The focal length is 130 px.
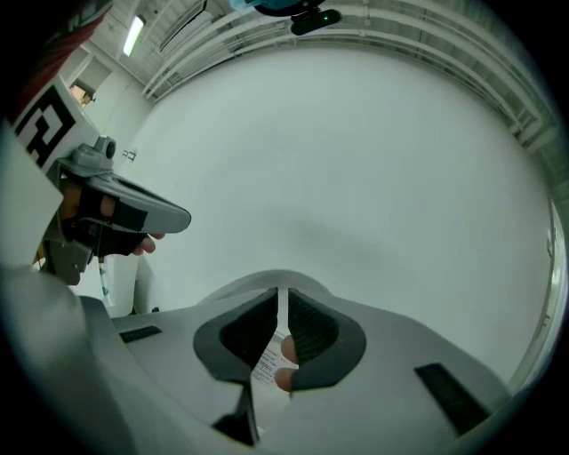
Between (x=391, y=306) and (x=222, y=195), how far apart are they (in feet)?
1.877

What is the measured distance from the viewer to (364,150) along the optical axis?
0.319m

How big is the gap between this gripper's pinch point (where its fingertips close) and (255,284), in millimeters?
205

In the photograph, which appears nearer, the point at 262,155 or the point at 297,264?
the point at 297,264

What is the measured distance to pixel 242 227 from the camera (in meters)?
0.383

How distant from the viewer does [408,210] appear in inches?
10.28

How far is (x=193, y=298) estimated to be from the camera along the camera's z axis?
1.288ft

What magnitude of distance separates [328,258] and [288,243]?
103 mm

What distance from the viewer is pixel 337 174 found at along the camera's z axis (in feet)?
1.086

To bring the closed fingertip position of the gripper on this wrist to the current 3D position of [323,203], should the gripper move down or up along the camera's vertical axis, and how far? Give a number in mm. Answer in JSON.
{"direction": "up", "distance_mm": 105}

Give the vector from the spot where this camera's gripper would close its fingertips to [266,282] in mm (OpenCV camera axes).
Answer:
(-30, 75, 179)

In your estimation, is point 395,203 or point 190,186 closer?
point 395,203

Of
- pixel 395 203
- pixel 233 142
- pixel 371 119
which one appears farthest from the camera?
pixel 233 142

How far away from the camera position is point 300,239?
0.326 m

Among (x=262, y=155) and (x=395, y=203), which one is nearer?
(x=395, y=203)

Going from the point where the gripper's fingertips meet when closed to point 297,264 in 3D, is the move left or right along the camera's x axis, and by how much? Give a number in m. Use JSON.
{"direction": "right", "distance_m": 0.042}

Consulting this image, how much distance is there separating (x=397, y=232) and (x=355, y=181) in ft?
0.537

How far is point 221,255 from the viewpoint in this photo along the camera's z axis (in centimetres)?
38.7

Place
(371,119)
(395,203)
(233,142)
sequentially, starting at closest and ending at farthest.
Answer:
(395,203) → (371,119) → (233,142)

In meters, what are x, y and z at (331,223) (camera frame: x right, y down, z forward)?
(0.116, -0.003, 0.314)

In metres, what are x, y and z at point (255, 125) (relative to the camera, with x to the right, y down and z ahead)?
(-0.107, -0.388, 0.452)

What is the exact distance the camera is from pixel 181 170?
53.2cm

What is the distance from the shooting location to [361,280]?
26.7cm

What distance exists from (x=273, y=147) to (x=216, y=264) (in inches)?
16.53

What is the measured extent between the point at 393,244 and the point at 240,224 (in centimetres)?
40.6

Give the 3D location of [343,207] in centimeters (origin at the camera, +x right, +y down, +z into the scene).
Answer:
(14.8, -4.2, 31.2)

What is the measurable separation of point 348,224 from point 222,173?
0.438m
